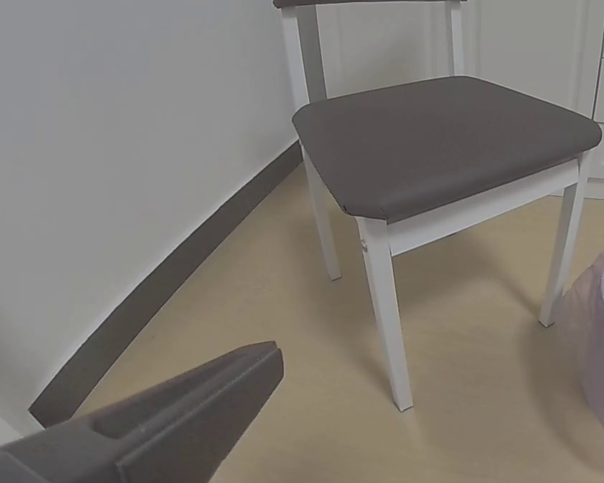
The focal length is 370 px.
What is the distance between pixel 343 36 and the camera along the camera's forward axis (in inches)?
37.59

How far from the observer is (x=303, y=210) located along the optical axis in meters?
1.183

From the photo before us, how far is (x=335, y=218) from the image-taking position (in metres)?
1.118

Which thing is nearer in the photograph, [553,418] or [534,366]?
[553,418]

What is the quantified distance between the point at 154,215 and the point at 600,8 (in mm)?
1199

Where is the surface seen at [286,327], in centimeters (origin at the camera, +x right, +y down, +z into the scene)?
(-3.7, 18.4, 83.6)

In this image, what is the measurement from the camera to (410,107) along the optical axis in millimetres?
526

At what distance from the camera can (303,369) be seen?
0.744 meters

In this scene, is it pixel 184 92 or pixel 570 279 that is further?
pixel 184 92

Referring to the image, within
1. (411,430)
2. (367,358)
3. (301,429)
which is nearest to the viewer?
(411,430)

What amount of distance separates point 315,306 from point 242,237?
0.370m

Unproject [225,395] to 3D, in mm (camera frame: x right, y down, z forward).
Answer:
(-19, 34, 86)

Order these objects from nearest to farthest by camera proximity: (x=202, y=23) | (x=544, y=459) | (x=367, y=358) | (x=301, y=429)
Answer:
(x=544, y=459), (x=301, y=429), (x=367, y=358), (x=202, y=23)

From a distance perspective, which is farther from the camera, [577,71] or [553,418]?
[577,71]

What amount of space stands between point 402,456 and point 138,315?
658 mm

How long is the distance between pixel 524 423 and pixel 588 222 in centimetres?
62.7

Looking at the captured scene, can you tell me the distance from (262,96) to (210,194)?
365mm

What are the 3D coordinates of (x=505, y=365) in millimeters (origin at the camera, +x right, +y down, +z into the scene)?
(354, 246, 610)

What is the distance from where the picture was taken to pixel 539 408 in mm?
526

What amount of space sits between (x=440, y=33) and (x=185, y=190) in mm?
784

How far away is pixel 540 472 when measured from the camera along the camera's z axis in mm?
453

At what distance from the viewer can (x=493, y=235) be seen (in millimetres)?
887

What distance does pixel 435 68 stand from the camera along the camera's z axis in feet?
2.883
